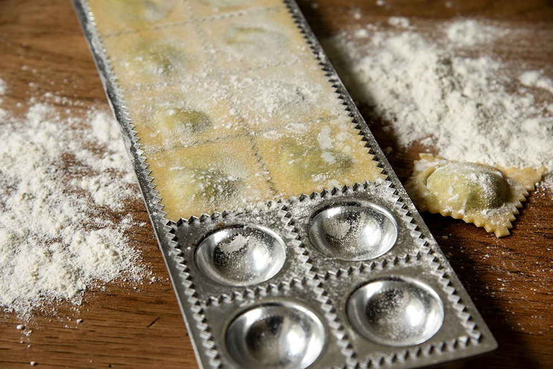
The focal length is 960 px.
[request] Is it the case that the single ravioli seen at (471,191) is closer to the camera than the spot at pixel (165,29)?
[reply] yes
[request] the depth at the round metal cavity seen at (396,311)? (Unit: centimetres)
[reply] 33.6 cm
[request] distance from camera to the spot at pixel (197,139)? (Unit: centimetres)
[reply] 38.7 cm
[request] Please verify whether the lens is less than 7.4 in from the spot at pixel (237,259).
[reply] no
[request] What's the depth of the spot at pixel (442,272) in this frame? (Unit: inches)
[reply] 13.3 in
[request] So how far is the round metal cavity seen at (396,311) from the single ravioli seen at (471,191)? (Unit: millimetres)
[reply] 67 mm
